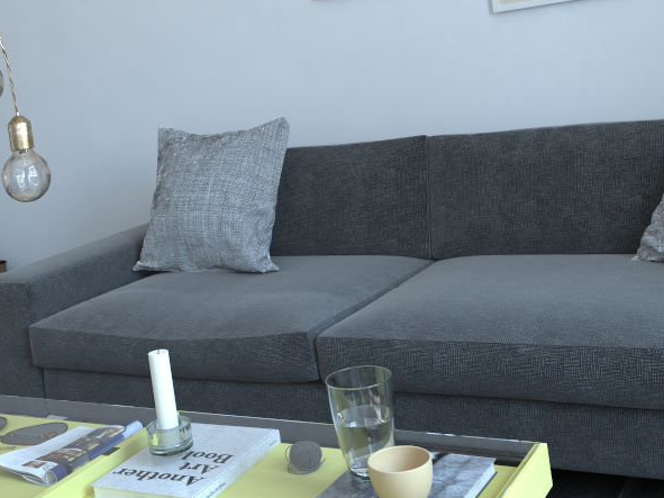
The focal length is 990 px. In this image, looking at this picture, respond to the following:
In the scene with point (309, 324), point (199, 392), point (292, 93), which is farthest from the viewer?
point (292, 93)

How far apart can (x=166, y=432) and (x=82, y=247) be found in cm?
173

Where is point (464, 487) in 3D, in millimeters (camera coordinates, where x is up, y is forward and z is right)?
(-2522, 11429, 1413)

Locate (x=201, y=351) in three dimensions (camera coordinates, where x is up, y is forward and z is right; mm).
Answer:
(-257, 2585, -333)

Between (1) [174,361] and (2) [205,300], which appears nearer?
(1) [174,361]

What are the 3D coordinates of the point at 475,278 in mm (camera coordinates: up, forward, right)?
(-70, 2620, 367)

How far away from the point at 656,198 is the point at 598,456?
817 millimetres

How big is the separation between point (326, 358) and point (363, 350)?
0.34 ft

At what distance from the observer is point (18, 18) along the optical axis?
13.8ft

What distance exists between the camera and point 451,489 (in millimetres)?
11410

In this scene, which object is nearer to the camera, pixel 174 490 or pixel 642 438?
pixel 642 438

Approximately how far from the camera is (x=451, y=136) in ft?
9.91

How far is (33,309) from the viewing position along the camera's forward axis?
2.91 meters

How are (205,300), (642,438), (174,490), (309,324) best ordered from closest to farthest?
1. (642,438)
2. (309,324)
3. (205,300)
4. (174,490)

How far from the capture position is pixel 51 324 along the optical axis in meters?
2.86

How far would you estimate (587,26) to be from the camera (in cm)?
309

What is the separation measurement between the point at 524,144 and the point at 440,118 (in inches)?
21.7

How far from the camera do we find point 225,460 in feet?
36.2

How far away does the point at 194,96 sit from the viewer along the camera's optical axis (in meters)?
3.85

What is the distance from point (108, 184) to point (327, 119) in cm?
111

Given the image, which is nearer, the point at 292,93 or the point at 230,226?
the point at 230,226

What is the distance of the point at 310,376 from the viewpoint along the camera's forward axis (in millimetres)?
2447

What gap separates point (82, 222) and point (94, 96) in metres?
0.56
